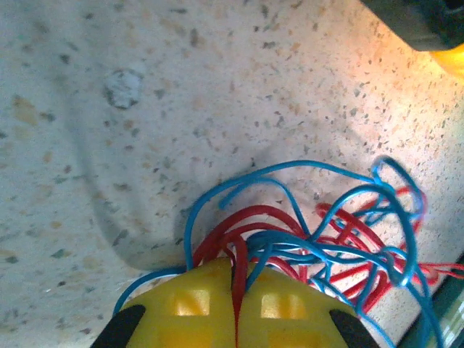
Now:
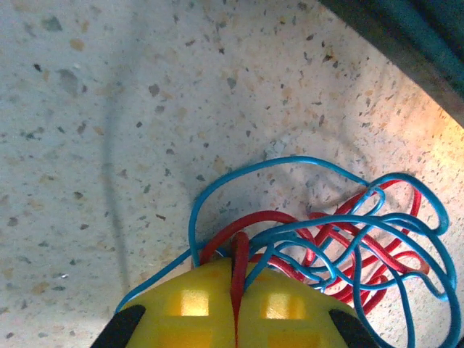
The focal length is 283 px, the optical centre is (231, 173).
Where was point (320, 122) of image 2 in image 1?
[192, 41]
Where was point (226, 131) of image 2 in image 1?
[18, 55]
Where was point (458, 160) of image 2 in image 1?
[407, 93]
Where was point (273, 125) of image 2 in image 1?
[109, 46]
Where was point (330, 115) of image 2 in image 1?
[206, 30]
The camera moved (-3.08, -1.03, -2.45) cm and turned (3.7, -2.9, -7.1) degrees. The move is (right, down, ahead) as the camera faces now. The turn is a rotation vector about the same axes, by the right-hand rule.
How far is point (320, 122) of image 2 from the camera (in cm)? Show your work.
In image 1: (192, 41)
Lens distortion: small
Without the rotation = (192, 41) rotated by (-3.7, 2.9, 7.1) degrees = (222, 60)
Shift in x = 222 - 320 = -98 px
Pixels from centre = 222 - 231 = -9 px
Depth = (focal length × move right - pixels from centre × move ahead) / shift = (283 × (-3.08) - (-9) × (-2.45)) / (-98) = (-871.64 - 22.05) / (-98) = -893.69 / (-98) = 9.1 cm
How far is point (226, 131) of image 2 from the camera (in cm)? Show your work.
In image 1: (18, 55)
Lens distortion: small
Without the rotation = (18, 55) rotated by (-3.7, 2.9, 7.1) degrees = (59, 57)
Shift in x = 59 - 226 = -167 px
Pixels from centre = 59 - 231 = -172 px
Depth = (focal length × move right - pixels from centre × move ahead) / shift = (283 × (-3.08) - (-172) × (-2.45)) / (-167) = (-871.64 - 421.4) / (-167) = -1293.04 / (-167) = 7.7 cm
